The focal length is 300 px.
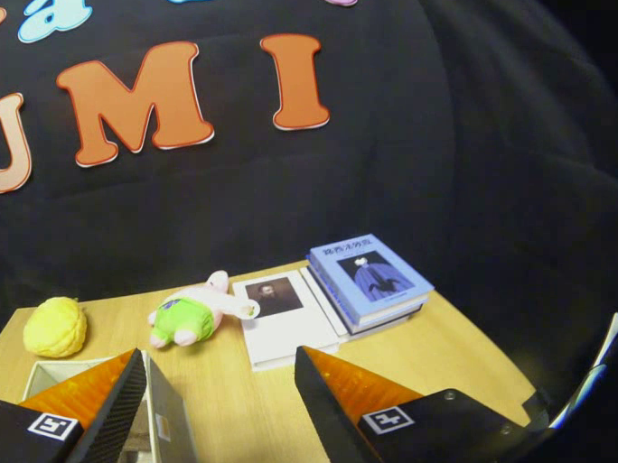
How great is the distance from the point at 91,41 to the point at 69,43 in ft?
0.216

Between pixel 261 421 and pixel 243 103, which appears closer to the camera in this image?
pixel 261 421

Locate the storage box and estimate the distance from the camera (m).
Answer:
[165, 436], 0.226 m

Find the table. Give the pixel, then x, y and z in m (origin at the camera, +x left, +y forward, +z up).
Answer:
[247,436], at (0.061, 0.339, -0.354)

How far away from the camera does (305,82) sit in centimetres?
69.4

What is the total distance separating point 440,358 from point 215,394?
0.411 metres

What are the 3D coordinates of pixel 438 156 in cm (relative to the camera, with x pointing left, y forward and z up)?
(-47.8, 95.6, 29.1)

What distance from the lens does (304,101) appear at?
2.351ft

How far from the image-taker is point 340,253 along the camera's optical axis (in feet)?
2.152

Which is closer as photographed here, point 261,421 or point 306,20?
point 261,421

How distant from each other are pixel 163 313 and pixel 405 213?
83.3 centimetres

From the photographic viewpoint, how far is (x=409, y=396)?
0.100 metres

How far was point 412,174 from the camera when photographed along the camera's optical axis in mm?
944

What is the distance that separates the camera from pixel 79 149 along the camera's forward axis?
545 millimetres

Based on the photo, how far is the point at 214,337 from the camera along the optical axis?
1.780 feet

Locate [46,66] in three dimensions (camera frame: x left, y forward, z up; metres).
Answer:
(0.601, 0.403, 0.499)

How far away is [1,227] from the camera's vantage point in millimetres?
515

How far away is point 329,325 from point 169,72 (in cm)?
73.3
